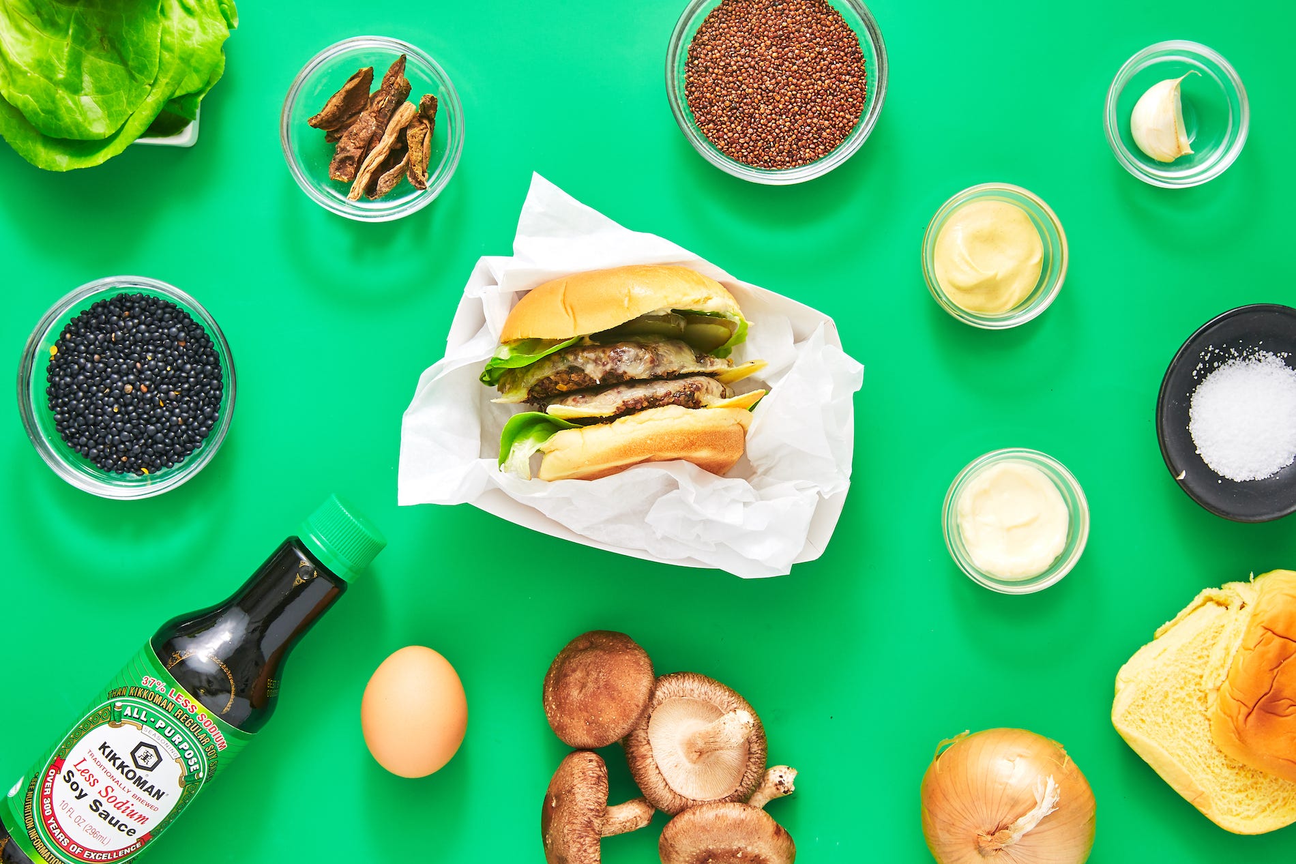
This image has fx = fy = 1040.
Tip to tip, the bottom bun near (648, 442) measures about 8.0 cm.
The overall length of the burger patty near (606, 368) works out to 9.5 cm.
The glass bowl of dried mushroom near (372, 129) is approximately 8.5 cm in width.
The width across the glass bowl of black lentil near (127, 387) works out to 9.7 cm.
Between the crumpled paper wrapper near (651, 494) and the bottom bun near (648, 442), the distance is 4.1 cm.
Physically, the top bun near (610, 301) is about 8.9 cm in length.
